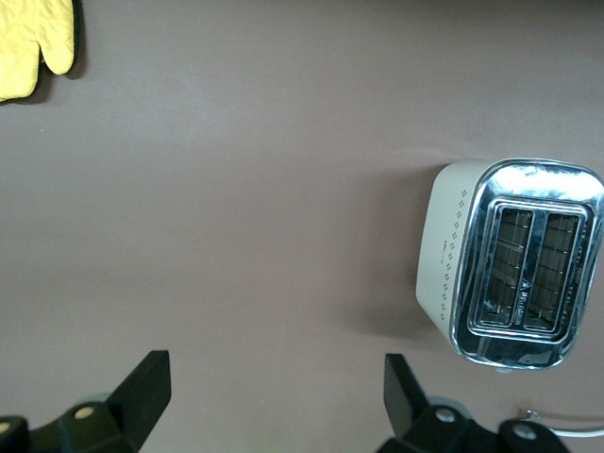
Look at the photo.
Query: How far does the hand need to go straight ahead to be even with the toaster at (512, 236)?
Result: It's 10.8 in.
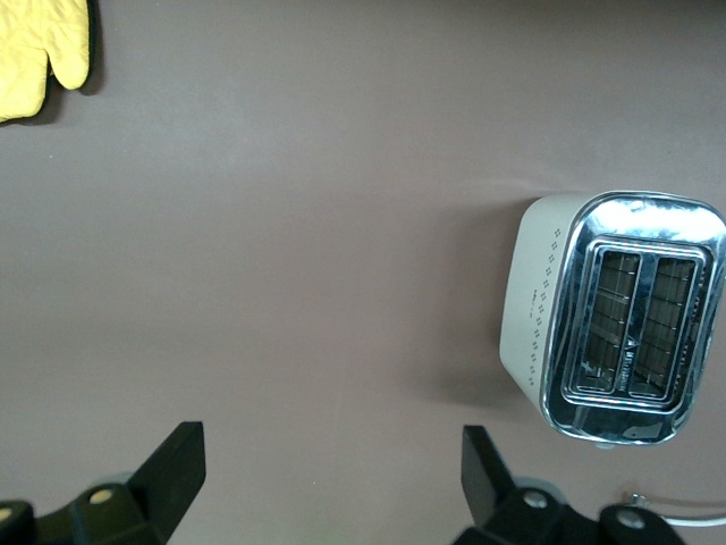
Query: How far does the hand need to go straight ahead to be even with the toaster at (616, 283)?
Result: It's 10.9 in.
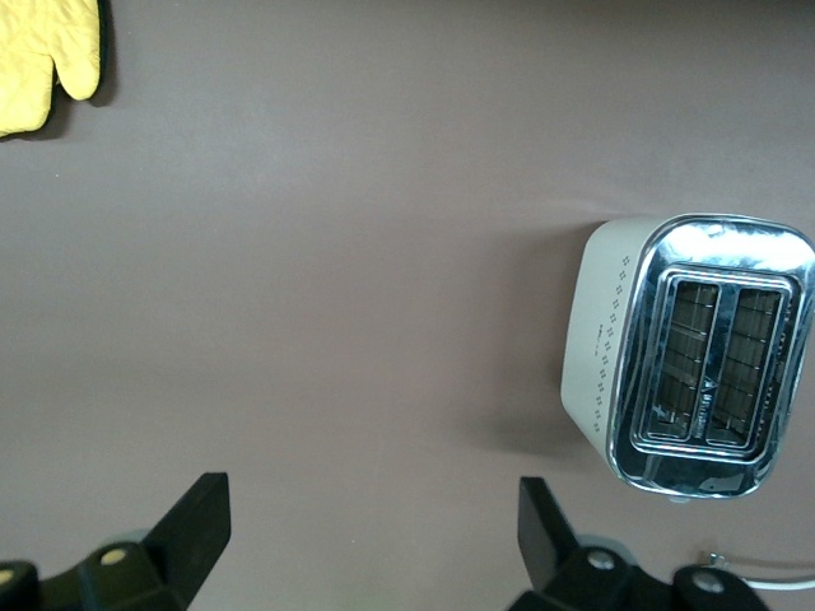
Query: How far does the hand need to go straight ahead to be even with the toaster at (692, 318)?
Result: It's 10.9 in.
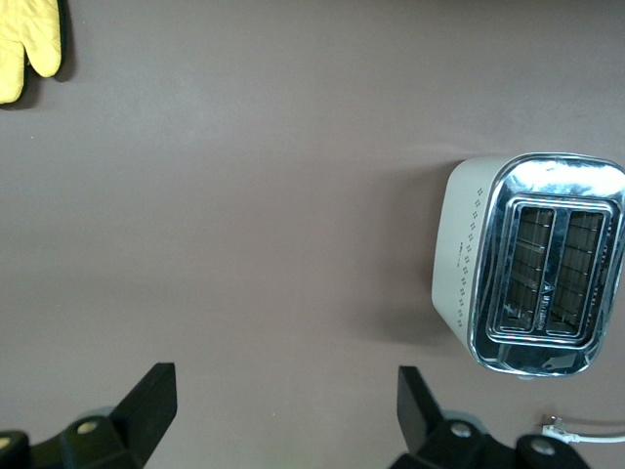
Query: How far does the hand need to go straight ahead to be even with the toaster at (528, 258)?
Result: It's 10.7 in.
